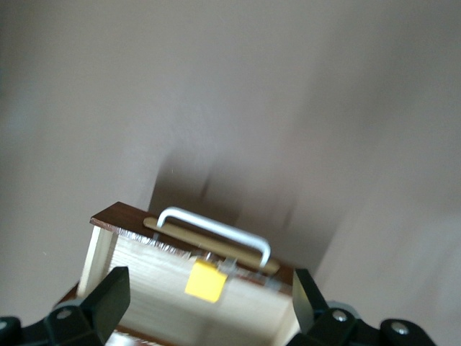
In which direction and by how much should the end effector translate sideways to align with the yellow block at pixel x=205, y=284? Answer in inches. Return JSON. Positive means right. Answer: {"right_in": -1.0}
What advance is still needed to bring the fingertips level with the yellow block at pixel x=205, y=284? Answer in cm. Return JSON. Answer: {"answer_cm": 22.2}
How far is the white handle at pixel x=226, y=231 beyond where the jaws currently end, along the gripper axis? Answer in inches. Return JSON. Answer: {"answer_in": 9.1}
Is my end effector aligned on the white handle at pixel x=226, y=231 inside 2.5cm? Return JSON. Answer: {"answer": false}
